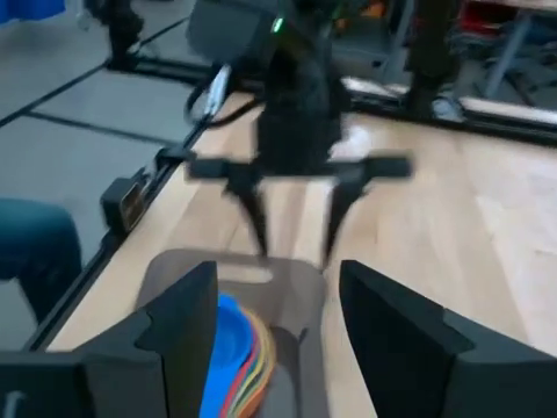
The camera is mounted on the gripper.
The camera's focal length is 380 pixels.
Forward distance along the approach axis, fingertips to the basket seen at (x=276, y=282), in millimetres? 233 millimetres
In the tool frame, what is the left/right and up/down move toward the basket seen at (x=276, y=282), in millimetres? right: 25 millimetres, down: 145 millimetres
